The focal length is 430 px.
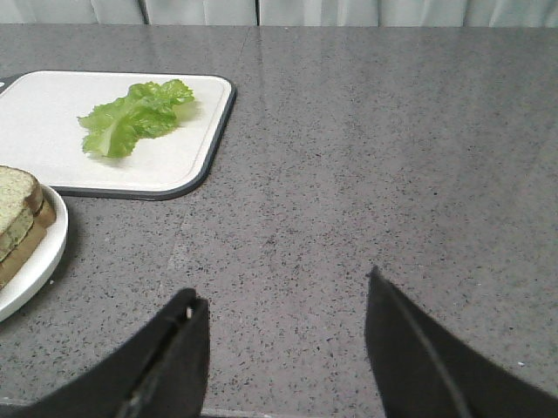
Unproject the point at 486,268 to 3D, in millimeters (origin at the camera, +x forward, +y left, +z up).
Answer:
(350, -170, -56)

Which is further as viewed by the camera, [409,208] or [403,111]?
[403,111]

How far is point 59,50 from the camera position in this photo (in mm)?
681

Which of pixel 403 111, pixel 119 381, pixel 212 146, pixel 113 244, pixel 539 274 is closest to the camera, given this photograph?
pixel 119 381

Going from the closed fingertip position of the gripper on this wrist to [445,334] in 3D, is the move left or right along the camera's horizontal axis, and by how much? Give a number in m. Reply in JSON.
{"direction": "right", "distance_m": 0.030}

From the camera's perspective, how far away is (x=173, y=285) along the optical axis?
34.6 cm

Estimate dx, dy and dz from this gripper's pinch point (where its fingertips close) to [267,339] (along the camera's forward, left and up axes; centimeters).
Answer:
(19.3, 1.0, -6.9)

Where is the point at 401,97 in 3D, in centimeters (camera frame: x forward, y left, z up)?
(54.9, -15.9, 13.0)

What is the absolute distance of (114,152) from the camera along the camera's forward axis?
450mm

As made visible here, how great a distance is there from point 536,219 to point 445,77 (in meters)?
0.268

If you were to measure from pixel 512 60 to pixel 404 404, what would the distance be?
2.144 feet

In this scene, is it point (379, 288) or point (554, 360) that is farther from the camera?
point (554, 360)

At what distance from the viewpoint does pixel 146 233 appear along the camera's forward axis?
0.388m

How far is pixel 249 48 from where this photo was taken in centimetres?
66.9

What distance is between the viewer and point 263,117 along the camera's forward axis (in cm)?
52.4

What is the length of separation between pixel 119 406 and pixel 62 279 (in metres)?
0.328

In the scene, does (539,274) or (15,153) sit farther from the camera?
(15,153)

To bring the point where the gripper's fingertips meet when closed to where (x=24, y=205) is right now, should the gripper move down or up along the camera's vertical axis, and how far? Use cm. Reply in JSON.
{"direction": "up", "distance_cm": 2.6}

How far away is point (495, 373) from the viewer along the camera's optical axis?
0.071m

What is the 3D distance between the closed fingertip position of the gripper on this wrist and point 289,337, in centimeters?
20.6

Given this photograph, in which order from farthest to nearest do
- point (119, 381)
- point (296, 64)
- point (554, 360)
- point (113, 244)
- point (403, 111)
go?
point (296, 64)
point (403, 111)
point (113, 244)
point (554, 360)
point (119, 381)

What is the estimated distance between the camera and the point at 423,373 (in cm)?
7.5

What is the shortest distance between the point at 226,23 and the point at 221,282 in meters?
0.540

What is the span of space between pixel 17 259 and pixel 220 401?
0.206 metres

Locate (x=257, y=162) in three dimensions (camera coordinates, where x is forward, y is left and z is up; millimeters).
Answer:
(460, 20, 39)

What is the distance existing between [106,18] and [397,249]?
2.159 ft

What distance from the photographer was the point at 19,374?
0.971 ft
